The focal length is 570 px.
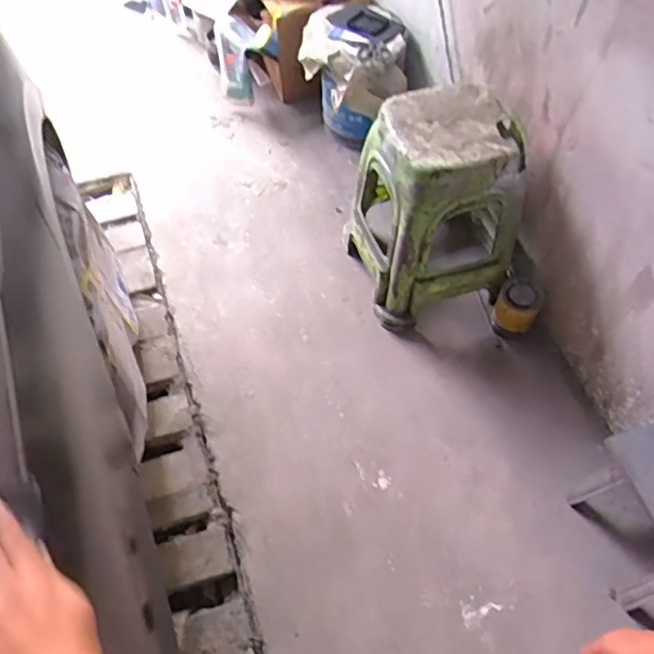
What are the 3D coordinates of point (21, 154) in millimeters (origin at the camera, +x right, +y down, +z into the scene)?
(-482, -272, 894)

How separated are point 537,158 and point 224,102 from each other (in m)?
1.246

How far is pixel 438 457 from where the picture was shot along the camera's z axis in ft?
4.627

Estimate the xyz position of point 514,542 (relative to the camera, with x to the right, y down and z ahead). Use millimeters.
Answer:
(431, 496, 1304)

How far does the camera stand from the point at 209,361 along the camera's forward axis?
1.570 metres

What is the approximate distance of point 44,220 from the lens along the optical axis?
2.811ft

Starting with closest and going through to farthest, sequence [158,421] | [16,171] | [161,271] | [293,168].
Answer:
1. [16,171]
2. [158,421]
3. [161,271]
4. [293,168]

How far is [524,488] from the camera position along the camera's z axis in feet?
4.481

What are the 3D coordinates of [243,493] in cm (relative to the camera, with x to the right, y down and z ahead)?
(-19.9, 39.4, 134.3)

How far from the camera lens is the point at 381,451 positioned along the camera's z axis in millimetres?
1408

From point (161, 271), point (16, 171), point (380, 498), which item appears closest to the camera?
point (16, 171)

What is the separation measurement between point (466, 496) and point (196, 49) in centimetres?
215.8

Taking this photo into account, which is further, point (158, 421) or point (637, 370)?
point (158, 421)

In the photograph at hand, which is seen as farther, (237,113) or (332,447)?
(237,113)

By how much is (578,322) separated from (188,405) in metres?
1.043

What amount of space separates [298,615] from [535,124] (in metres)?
1.281

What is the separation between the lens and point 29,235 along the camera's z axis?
83.1 cm

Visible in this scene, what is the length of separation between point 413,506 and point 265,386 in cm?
48.9

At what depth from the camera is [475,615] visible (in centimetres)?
124.1

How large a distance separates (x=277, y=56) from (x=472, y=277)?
44.83 inches

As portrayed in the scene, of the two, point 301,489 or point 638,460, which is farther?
point 301,489

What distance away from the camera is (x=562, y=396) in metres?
1.553

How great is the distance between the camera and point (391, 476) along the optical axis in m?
1.374
